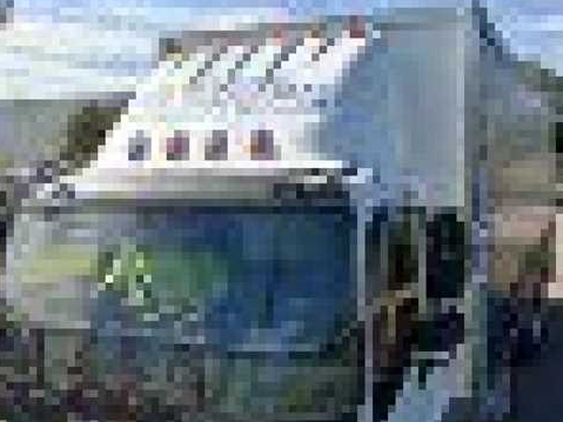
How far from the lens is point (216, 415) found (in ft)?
14.9

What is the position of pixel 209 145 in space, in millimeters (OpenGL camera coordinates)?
(-318, 292, -5162)

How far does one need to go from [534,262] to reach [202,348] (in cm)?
796

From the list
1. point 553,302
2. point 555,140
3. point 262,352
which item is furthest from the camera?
point 553,302

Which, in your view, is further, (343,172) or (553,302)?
(553,302)

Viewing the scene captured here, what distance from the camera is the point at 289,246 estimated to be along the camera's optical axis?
15.8ft

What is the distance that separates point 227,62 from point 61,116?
4.20 ft

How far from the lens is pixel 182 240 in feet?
16.7

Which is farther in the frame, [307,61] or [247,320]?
[307,61]

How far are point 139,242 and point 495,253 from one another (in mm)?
4190

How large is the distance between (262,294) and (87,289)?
0.85 m

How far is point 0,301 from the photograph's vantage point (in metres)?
5.29

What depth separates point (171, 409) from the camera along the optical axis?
15.2 ft

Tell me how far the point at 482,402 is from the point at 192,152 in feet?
13.0

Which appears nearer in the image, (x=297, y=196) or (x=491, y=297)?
(x=297, y=196)

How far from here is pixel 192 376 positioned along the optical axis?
4595 millimetres

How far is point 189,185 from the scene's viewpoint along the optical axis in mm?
5091

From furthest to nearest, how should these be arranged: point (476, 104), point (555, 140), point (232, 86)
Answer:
point (555, 140) > point (476, 104) > point (232, 86)

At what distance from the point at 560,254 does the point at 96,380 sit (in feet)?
73.2

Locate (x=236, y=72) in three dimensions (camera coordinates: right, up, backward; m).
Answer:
(-0.22, 0.67, -5.62)

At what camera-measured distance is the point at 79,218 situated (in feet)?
17.4

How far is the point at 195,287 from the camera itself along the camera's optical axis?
494cm

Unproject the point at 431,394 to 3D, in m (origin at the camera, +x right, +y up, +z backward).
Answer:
(0.80, -0.97, -6.18)
